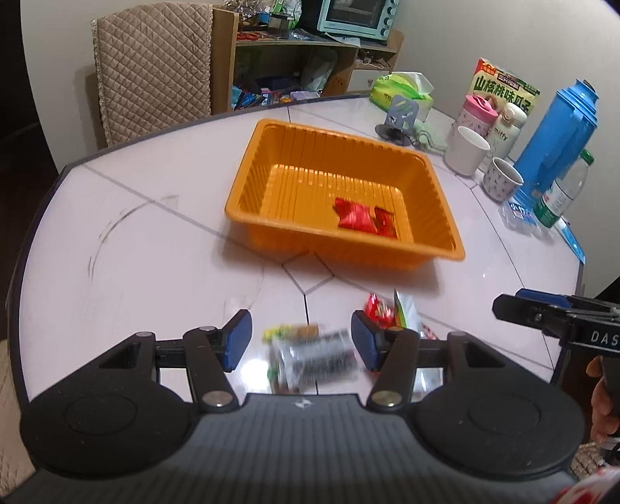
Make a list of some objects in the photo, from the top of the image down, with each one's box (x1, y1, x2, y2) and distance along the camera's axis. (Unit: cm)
- beige quilted chair: [92, 2, 214, 146], 75.6 cm
- green tissue pack: [370, 72, 434, 122], 60.7 cm
- pink bottle: [448, 95, 498, 140], 52.9 cm
- orange plastic basket: [225, 119, 465, 269], 42.5 cm
- white mug: [444, 126, 490, 177], 50.0 cm
- patterned cup: [482, 157, 524, 202], 47.6 cm
- red snack packet: [334, 198, 377, 234], 34.9 cm
- red snack packet: [375, 206, 397, 238], 37.4 cm
- red snack packet: [363, 293, 395, 329], 29.5 cm

